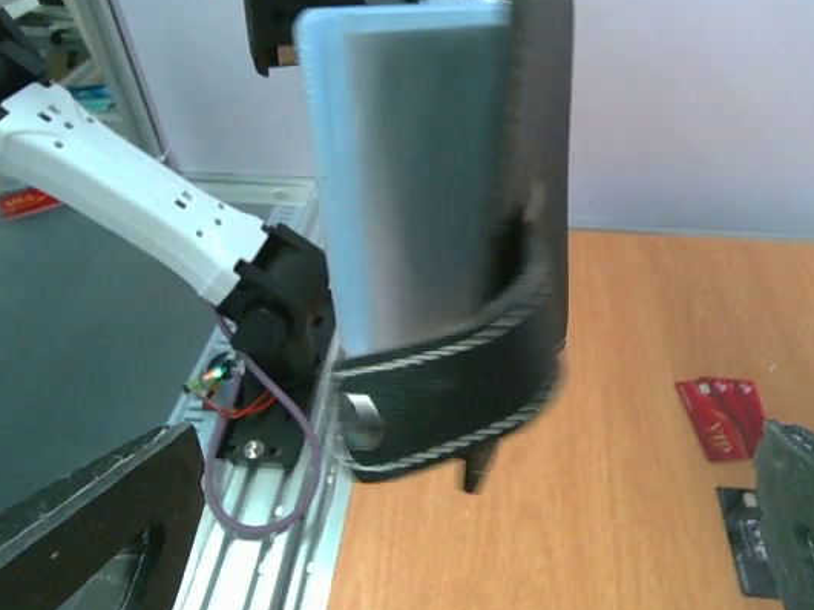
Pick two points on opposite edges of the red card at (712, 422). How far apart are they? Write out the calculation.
True size: about 8.0 cm
Edges: (694, 380), (729, 460)
Apparent size = sqrt((729 - 694)^2 + (460 - 380)^2) = 87 px
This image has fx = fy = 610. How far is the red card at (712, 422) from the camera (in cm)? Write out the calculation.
Depth = focal length * true size / apparent size = 610 * 8.0 / 87 = 56.1 cm
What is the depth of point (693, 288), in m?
0.677
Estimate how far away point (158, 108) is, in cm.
74.8
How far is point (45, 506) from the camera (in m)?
0.064
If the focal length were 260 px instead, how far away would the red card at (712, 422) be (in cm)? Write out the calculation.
Depth = focal length * true size / apparent size = 260 * 8.0 / 87 = 23.9 cm
